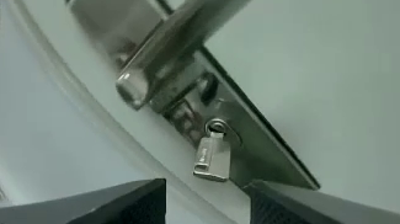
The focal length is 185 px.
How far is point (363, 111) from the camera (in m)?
0.14
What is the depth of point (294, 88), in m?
0.14
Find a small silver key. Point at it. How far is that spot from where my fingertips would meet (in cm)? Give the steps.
Where the fingertips would meet: pixel (196, 177), depth ≈ 10.7 cm
Small silver key: pixel (213, 152), depth ≈ 13.1 cm
Forward = object depth - fingertip depth = 13.1 - 10.7 = 2.4 cm
Right of the fingertips ≈ 1.1 cm
Down from the fingertips ≈ -0.8 cm
Distance = √(forward² + right² + down²) = √(2.4² + 1.1² + (-0.8)²) = 2.8 cm
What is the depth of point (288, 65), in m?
0.14
